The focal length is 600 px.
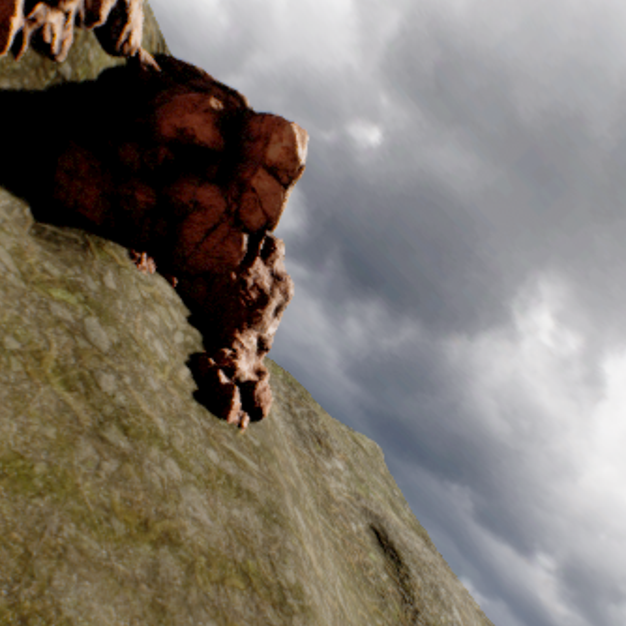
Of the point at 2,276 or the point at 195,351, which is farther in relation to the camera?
the point at 195,351

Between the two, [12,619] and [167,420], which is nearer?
[12,619]

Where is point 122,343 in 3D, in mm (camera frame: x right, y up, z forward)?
(-5502, -995, 18534)

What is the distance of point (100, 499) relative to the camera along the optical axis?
13965 millimetres

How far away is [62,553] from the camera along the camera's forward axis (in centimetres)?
1220

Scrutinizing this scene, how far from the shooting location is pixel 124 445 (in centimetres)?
1576

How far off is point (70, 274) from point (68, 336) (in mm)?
2598

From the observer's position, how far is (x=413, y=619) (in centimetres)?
3455

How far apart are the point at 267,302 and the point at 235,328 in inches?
90.6

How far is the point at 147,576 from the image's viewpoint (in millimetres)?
13500

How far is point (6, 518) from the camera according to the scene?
11.8 meters

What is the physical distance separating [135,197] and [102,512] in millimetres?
12689

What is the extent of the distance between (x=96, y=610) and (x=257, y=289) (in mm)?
16242

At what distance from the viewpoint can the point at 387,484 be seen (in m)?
70.6

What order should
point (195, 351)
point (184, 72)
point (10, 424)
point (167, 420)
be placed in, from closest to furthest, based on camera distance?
point (10, 424) < point (167, 420) < point (195, 351) < point (184, 72)

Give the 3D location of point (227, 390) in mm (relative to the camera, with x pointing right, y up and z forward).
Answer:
(-2912, -2823, 21575)

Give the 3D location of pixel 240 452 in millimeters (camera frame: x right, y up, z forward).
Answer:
(-2380, -4829, 20635)

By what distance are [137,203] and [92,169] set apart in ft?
5.89

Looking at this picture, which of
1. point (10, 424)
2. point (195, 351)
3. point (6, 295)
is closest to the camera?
point (10, 424)

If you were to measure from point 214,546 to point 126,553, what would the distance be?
3.06 m

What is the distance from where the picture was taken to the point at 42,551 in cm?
1188

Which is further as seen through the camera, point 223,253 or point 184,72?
point 184,72

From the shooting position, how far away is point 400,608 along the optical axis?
34582 mm
